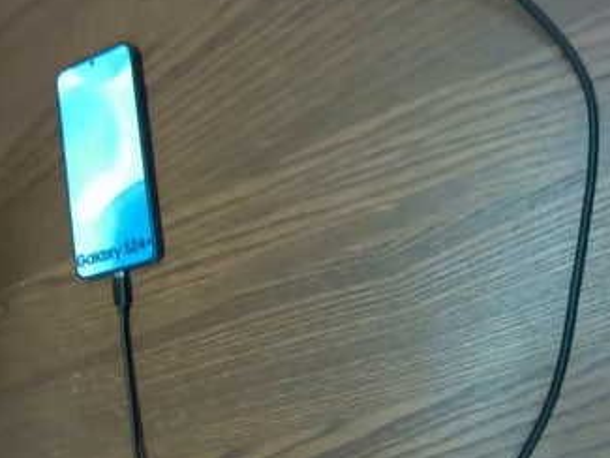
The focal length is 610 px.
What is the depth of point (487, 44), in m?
0.33
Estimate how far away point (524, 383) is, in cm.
32.0
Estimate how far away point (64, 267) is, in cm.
45.2
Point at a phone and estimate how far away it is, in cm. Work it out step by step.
Location: (102, 87)
Endpoints: (97, 55), (119, 268)
Size in pixels = √((119 - 97)² + (268 - 55)²) = 214 px
Real size ≈ 15.6 cm
Depth = focal length × real size / size in pixels = 610 × 15.6 / 214 = 44.5 cm
